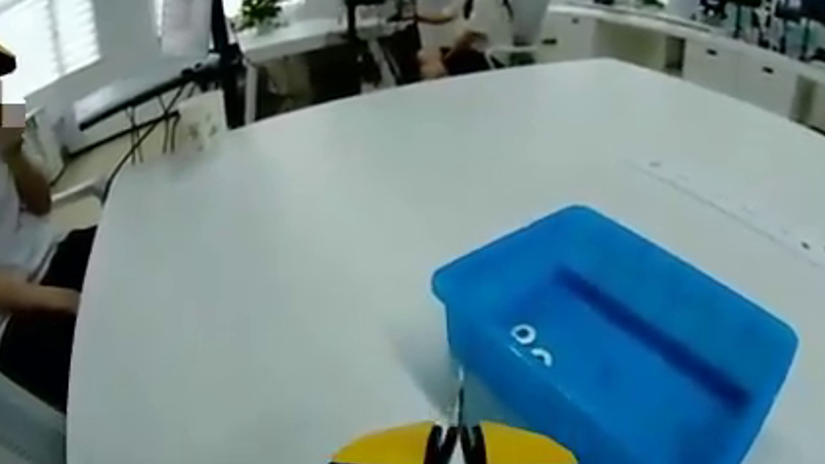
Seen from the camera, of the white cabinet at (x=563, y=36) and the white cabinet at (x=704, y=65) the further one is the white cabinet at (x=563, y=36).
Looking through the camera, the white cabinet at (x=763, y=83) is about 178.2 cm away.
